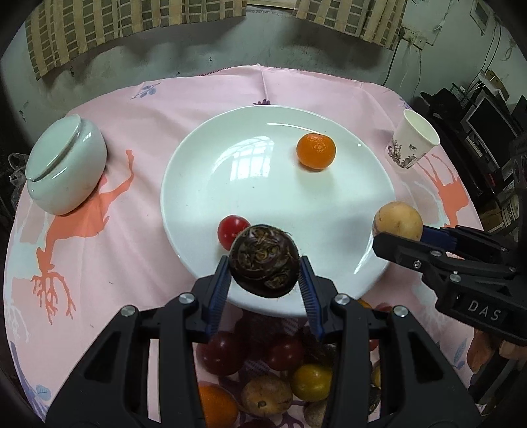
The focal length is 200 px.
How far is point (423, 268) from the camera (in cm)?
8.6
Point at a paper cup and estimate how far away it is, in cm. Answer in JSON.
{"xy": [416, 137], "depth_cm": 20.6}
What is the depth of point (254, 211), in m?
0.21
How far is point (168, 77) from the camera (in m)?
0.65
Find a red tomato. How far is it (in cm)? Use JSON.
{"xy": [231, 225], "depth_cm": 16.6}
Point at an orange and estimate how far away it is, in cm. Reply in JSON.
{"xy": [315, 149], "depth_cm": 21.0}
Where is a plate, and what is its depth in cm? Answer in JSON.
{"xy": [236, 164], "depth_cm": 23.1}
